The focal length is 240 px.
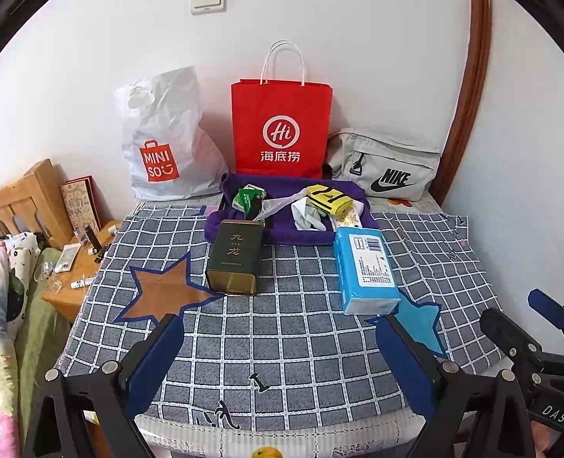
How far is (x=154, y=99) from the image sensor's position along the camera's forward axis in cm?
36.8

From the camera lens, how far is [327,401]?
25.8 cm

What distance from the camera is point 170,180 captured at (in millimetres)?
499

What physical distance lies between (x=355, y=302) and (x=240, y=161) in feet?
1.42

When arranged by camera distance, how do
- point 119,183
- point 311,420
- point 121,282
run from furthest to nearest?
1. point 119,183
2. point 121,282
3. point 311,420

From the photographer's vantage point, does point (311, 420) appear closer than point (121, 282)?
Yes

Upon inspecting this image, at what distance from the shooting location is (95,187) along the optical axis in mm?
677

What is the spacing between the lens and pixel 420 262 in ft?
1.50

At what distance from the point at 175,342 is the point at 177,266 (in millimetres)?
356

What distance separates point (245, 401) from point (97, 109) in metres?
0.84

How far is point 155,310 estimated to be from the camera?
34.3 centimetres

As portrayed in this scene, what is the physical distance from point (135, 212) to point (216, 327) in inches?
15.16

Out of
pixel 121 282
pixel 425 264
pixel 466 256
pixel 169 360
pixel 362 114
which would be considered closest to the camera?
pixel 169 360

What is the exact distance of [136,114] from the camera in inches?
15.04

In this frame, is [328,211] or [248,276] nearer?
[248,276]

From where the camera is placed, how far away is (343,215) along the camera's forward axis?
50.1cm

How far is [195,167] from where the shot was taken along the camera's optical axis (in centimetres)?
50.0

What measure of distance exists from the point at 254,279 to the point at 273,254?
0.352 ft

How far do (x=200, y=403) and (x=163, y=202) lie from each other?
0.47m

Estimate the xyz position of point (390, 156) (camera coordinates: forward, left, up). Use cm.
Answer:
(57.5, -28.8, 19.8)

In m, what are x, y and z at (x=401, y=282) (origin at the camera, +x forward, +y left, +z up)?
(0.423, -0.238, -0.102)

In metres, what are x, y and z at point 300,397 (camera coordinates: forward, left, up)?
(0.263, -0.025, -0.225)

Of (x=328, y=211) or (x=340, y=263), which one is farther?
(x=328, y=211)
